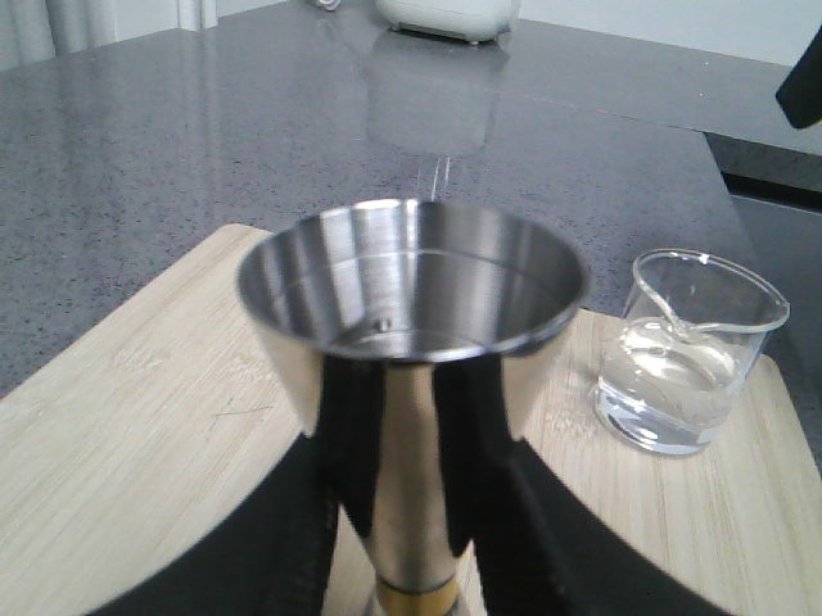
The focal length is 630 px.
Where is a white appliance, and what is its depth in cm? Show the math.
Pixel: (469, 19)
Edge pixels: (389, 21), (514, 21)
Apparent size = 514 - 389 = 125 px
Real size ≈ 18.4 cm
Distance = focal length · real size / apparent size = 630 · 18.4 / 125 = 92.7 cm
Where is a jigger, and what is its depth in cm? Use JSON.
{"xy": [398, 311], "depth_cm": 10.9}
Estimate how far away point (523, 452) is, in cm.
9.8
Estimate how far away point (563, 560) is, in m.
0.072
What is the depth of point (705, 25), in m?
1.116
